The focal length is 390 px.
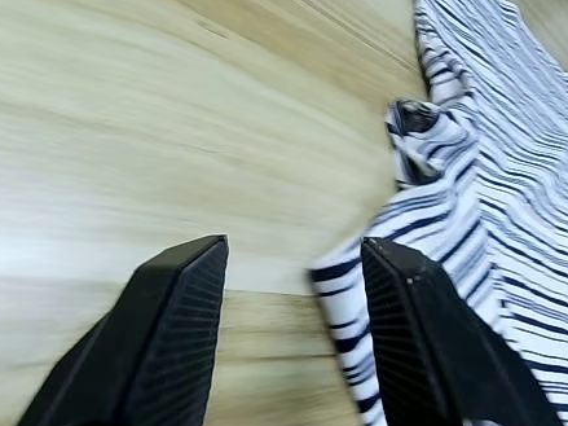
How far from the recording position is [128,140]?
0.117 metres

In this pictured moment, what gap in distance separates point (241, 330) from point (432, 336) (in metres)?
0.068

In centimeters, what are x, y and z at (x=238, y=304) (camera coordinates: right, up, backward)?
(-1.4, -2.8, -11.7)

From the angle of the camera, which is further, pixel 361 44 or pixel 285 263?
pixel 361 44

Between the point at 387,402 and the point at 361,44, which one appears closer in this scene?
the point at 387,402

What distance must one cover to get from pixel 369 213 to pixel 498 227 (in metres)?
0.093

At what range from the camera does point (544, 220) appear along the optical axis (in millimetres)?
248

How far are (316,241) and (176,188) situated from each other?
2.07 inches

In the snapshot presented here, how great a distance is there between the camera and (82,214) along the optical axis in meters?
0.102

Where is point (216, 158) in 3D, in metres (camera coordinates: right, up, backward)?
(-0.022, 0.018, -0.132)

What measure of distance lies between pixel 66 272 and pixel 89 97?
50 mm

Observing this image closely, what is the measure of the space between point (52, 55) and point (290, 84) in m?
0.085

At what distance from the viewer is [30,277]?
3.57 inches

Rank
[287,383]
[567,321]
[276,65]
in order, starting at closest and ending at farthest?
[287,383]
[276,65]
[567,321]

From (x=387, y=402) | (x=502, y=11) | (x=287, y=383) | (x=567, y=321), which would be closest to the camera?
(x=387, y=402)

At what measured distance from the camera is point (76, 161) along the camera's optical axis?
0.349 ft

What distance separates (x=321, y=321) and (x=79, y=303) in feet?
0.240

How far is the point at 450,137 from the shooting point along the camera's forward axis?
202 mm

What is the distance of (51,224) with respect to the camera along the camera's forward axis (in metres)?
0.097

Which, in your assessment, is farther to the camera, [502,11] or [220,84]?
[502,11]

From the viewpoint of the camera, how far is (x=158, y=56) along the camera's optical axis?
13.3 cm

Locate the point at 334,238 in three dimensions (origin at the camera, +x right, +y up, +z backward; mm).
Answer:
(19, -10, -148)

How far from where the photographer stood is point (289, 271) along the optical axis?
132mm
